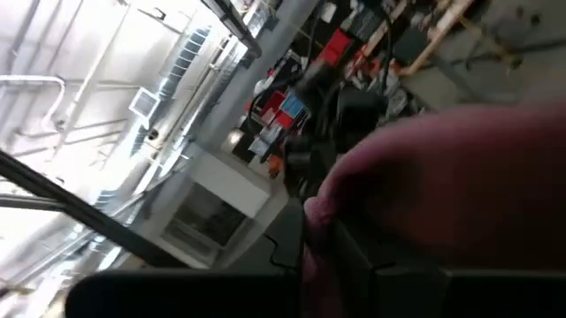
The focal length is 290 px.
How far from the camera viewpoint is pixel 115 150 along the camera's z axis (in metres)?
3.90

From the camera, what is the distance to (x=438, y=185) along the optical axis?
0.08 meters

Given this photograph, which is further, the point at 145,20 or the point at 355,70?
the point at 145,20

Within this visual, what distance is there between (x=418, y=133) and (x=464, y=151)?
0.52 inches

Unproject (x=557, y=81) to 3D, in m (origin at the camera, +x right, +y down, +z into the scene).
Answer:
(1.800, -0.521, 1.854)

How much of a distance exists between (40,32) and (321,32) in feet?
12.06

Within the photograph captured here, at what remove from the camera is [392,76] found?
2118 millimetres

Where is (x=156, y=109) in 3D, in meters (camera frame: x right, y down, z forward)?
(-1.729, -0.698, 3.823)

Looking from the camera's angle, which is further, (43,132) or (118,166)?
(118,166)

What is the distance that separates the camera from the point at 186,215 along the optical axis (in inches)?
208.48

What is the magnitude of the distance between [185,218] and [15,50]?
12.292 feet

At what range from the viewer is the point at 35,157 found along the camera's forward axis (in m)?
2.84

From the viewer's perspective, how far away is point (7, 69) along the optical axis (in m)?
2.08

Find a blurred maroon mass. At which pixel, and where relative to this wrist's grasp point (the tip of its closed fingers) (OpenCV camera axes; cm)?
[443, 194], offset (3.6, -0.9, -2.7)

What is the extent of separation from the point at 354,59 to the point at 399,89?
40.6 centimetres

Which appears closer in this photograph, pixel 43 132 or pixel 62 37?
pixel 62 37

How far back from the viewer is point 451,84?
2.96 metres

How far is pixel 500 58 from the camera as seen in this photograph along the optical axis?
256.9 cm
